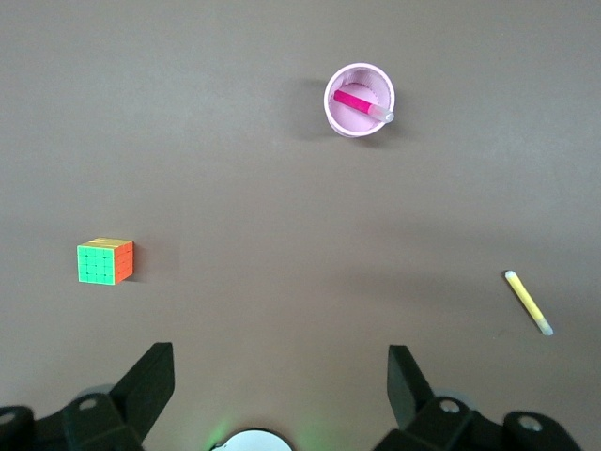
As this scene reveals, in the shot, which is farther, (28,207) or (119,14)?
(28,207)

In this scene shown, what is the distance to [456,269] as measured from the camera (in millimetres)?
599

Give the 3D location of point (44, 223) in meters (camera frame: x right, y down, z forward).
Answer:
(-0.446, -0.011, 0.622)

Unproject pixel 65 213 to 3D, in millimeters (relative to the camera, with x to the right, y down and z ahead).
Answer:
(-407, -27, 617)

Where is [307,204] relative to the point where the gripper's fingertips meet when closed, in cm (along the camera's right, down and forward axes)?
(1.7, -10.3, 42.8)

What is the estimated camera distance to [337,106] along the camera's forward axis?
0.554 metres

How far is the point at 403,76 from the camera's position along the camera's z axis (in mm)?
548

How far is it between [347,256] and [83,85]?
1.661 feet

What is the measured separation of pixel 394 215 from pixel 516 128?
0.225 m

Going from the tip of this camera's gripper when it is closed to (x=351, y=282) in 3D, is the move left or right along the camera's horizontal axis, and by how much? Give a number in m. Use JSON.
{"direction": "right", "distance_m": 0.092}

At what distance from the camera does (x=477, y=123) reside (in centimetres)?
55.5

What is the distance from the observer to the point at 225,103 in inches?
22.42

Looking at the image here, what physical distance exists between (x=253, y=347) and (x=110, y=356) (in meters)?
0.268

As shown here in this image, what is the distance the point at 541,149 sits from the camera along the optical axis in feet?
1.826

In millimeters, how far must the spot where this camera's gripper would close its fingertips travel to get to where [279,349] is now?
503

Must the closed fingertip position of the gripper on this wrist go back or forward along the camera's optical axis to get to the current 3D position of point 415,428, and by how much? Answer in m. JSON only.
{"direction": "back", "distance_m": 0.072}

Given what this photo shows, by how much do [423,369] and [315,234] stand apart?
30.8 centimetres

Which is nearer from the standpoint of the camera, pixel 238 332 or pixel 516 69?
pixel 516 69

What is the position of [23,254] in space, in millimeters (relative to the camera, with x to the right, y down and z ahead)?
(-493, 43, 634)

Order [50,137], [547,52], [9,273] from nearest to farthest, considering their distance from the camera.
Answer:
[547,52] → [50,137] → [9,273]

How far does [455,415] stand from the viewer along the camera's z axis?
0.100 m

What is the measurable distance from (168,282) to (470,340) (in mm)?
531

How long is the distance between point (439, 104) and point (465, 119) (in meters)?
0.046

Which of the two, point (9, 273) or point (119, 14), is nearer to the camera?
point (119, 14)

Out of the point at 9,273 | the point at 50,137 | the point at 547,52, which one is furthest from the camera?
the point at 9,273

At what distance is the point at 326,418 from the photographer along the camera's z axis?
66.4 cm

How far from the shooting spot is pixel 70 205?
61.4 cm
